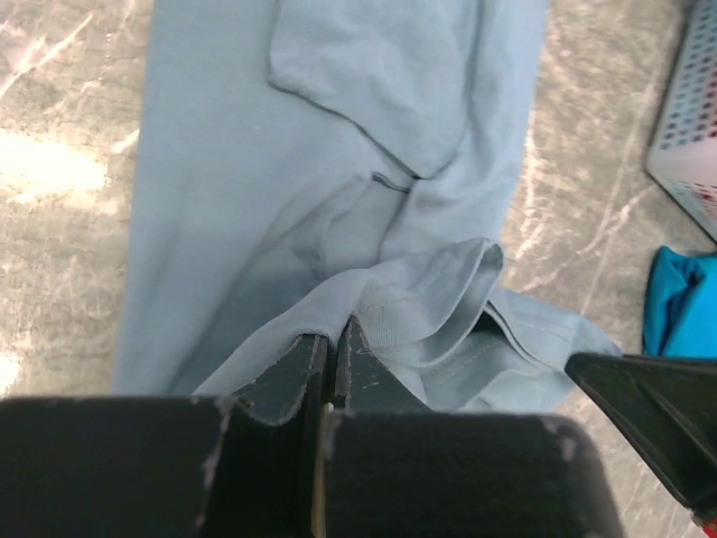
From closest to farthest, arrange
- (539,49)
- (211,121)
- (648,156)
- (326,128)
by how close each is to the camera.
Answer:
(211,121), (326,128), (539,49), (648,156)

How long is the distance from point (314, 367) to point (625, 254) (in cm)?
43.0

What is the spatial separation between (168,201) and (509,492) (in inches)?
8.42

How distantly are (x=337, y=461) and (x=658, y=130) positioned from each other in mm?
508

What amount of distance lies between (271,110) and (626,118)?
1.134ft

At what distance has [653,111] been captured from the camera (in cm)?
42.6

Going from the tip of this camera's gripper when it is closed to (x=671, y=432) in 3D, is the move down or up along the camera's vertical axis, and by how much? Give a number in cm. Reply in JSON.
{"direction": "down", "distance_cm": 5.9}

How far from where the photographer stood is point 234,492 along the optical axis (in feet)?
0.131

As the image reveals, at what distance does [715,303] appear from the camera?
450 millimetres

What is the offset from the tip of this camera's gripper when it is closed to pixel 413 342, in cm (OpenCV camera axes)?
(2.8, 0.9, 2.0)

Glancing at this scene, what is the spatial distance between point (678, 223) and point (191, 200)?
0.505 meters

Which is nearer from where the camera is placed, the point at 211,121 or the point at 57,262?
the point at 57,262

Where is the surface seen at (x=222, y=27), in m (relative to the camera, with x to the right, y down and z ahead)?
(-0.067, -0.122, 0.216)

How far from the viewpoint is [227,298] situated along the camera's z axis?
22.6 centimetres

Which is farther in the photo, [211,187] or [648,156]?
[648,156]

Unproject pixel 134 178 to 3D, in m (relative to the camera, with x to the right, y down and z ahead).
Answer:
(-0.104, -0.044, 0.204)

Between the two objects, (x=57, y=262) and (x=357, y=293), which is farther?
(x=57, y=262)

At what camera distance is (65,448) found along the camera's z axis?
1.24 inches

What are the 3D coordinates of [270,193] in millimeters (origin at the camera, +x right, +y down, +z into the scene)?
(-45, -41, 231)

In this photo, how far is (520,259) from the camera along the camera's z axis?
34.8 cm

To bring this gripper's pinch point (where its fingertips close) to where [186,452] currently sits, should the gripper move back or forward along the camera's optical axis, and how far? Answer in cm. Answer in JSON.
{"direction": "back", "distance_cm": 11.8}

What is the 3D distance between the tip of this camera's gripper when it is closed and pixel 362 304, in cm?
1.7

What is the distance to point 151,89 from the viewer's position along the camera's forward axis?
0.204 meters

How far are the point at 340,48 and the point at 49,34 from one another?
0.138 metres

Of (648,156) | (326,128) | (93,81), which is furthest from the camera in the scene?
(648,156)

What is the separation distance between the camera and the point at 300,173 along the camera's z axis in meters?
0.236

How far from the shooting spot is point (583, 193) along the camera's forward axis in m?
0.381
